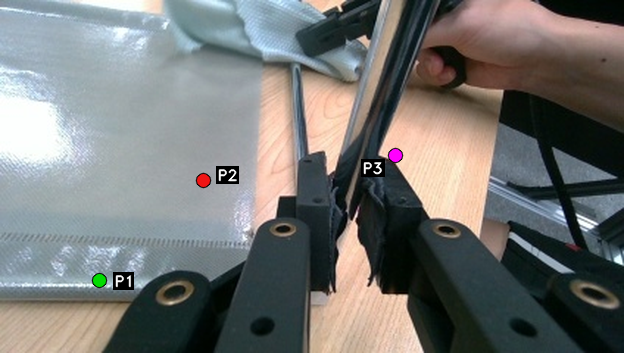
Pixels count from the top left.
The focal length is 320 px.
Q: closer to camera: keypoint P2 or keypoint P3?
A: keypoint P2
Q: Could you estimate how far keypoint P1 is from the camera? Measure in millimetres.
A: 135
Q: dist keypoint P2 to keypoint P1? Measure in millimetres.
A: 69
